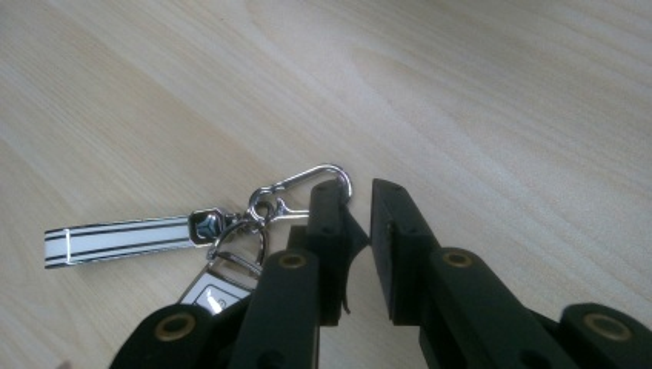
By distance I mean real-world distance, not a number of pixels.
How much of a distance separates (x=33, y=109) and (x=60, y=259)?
10.4 cm

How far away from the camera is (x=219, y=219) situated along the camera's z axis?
147 millimetres

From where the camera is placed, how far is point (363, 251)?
13.5 cm

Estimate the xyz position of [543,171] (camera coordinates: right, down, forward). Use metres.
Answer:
(0.083, -0.005, 0.126)

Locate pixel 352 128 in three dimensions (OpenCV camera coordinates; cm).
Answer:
(1.2, -2.4, 14.6)

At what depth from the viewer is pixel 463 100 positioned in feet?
0.446

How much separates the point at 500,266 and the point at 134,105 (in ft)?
0.622

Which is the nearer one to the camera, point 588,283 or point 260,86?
point 588,283

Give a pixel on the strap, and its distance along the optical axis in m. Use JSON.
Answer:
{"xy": [116, 240], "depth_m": 0.148}

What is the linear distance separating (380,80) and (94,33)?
0.167 m

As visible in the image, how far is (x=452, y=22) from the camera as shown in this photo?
0.141 metres

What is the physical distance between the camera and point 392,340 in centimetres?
13.2

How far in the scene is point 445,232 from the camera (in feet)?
0.432

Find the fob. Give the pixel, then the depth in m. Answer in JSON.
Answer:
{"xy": [209, 294], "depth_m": 0.134}

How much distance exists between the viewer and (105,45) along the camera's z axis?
0.187 meters

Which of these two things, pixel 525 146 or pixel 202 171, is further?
pixel 202 171

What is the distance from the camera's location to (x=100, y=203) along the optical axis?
0.174m

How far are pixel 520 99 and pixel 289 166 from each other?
98 millimetres

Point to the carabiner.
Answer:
(308,185)
